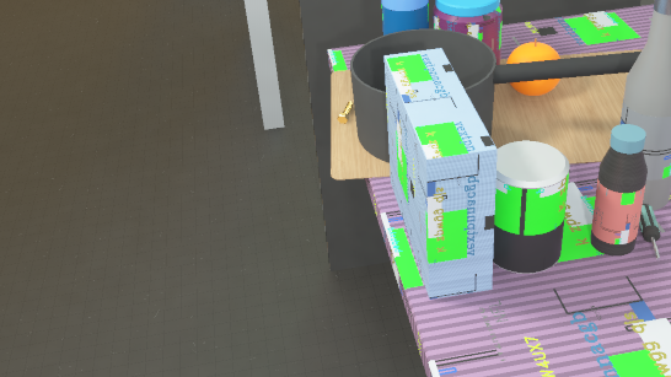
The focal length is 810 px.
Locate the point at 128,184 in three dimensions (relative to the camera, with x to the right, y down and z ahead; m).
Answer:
(-0.570, -0.011, 2.258)

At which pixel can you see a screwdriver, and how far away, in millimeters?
(649,227), 791 millimeters

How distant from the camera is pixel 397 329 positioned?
173.7 centimetres

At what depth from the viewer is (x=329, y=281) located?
187.5 cm

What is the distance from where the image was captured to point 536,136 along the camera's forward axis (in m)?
0.96

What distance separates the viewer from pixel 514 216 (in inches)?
29.00

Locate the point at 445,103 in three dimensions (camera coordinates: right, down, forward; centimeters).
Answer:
(10.0, -7.7, 73.3)

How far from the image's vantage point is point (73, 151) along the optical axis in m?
2.42

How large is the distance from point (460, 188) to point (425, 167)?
3.8 centimetres

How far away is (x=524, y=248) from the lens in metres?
0.75

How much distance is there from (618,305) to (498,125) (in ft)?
1.05

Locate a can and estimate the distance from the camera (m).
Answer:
(530, 206), 0.725 m

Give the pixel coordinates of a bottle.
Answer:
(619,192)

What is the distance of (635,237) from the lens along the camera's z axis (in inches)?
30.92

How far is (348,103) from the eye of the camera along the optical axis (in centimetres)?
104.3
